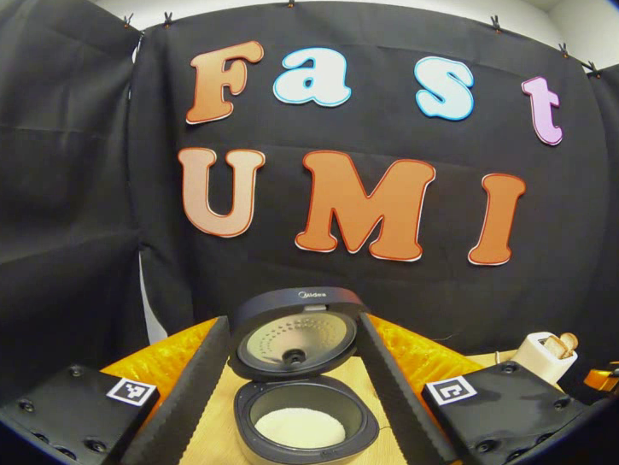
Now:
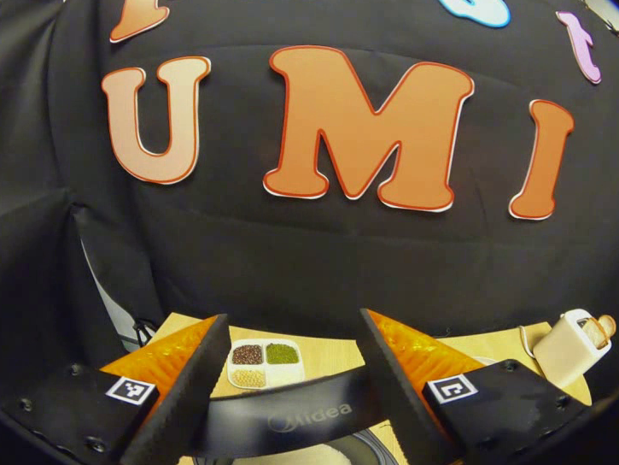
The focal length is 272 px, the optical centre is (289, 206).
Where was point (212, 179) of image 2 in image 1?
[258, 235]
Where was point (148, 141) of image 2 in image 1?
[215, 205]
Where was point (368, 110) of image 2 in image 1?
[363, 195]
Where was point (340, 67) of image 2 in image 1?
[346, 166]
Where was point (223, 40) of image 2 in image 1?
[272, 139]
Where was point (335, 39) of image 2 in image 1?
[345, 144]
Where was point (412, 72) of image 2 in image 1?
[393, 167]
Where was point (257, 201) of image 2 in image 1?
[289, 252]
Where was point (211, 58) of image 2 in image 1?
[265, 153]
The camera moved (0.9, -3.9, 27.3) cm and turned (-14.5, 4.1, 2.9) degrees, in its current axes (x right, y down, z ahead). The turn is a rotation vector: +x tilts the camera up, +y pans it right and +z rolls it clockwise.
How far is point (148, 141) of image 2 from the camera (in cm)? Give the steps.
Same point in image 1: (215, 205)
Lens distortion: too large to triangulate
Depth by eye ≈ 53.5 cm
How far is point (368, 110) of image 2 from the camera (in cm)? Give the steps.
Same point in image 1: (363, 195)
Lens distortion: too large to triangulate
Depth by eye ≈ 42.4 cm
